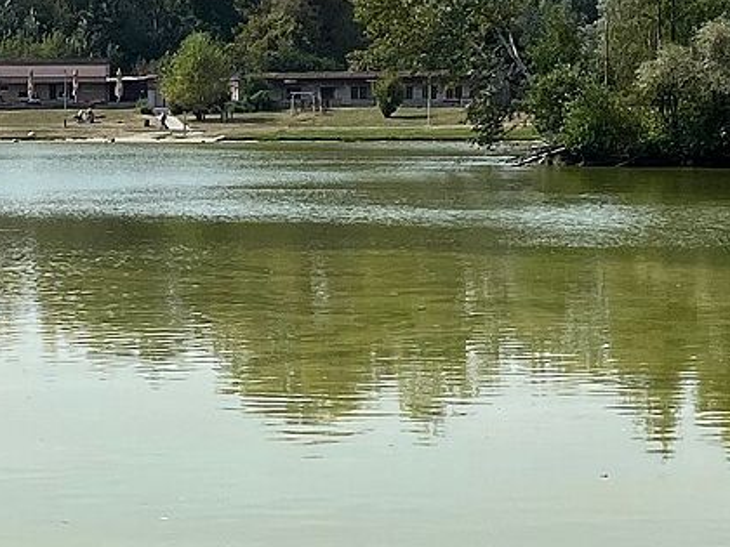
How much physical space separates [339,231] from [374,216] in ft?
16.1

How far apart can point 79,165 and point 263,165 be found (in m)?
5.32

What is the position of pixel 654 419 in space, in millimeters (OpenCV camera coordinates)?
(1803, 920, 17212)

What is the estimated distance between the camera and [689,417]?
17.3 meters

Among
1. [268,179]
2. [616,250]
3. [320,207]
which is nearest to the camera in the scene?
[616,250]

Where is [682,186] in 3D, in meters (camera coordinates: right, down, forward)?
(6.73, -1.87, 58.63)

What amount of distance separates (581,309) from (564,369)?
5483mm

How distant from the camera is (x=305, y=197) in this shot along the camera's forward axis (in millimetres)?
52119

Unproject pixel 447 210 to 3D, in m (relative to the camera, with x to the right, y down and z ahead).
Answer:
(1.37, -1.06, 45.84)

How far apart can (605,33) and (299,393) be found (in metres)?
56.0

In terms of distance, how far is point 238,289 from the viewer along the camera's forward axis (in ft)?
91.3

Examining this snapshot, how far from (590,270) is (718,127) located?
40.1 metres

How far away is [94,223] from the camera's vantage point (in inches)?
1630

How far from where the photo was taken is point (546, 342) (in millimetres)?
22223

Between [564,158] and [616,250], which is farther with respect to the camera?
[564,158]

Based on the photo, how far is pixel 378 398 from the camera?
18121 millimetres

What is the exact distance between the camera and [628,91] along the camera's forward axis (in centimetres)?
7049

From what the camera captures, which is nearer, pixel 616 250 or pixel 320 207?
pixel 616 250

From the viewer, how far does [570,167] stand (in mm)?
71650

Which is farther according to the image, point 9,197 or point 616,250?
point 9,197

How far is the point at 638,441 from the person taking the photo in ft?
52.7

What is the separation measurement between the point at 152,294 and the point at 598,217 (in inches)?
699

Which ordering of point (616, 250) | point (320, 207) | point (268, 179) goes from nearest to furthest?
point (616, 250) < point (320, 207) < point (268, 179)
